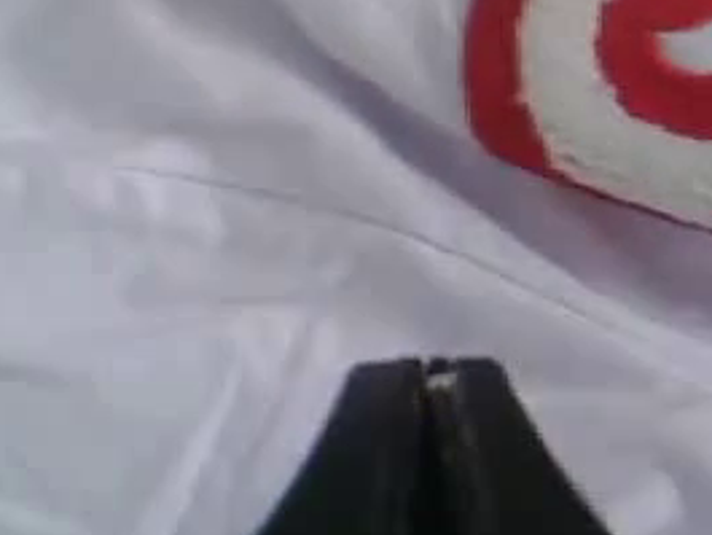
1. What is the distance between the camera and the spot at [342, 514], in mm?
About 91 millimetres from the camera.
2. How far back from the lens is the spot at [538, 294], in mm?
265 millimetres from the camera.
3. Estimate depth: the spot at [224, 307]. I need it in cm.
Around 26.3 centimetres.
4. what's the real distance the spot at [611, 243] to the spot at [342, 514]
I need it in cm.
Looks like 18.6 centimetres.
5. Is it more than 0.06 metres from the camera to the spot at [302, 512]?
yep
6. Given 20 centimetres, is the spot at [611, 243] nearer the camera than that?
nope
